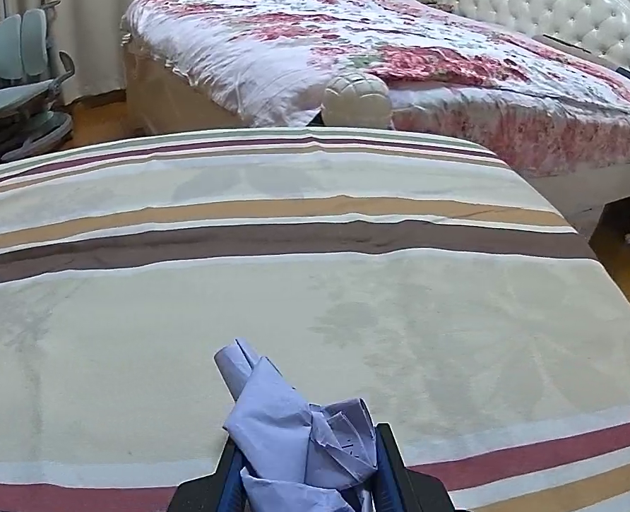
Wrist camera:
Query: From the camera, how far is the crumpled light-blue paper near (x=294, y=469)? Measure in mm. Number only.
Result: 98
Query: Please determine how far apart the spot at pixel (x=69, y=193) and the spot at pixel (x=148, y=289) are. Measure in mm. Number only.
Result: 144
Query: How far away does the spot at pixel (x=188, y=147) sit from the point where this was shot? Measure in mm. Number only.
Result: 346
